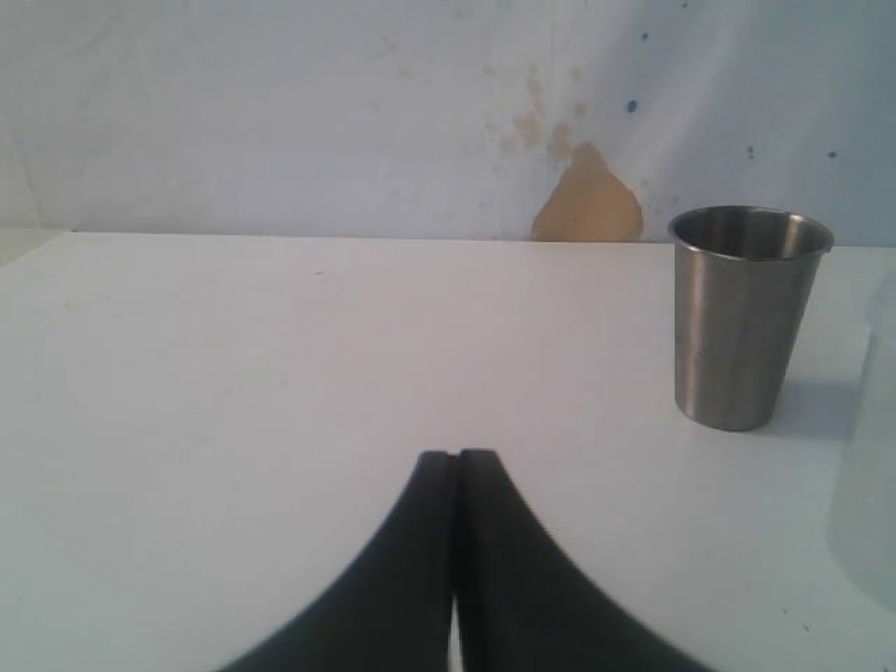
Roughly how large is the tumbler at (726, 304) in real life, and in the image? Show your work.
Physical span ≈ 13.6 cm
Edges: (687, 415), (760, 208)
Span in pixels = √((760 - 687)² + (415 - 208)²) = 219 px
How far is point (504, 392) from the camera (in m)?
0.47
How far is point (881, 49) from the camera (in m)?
0.56
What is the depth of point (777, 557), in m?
0.35
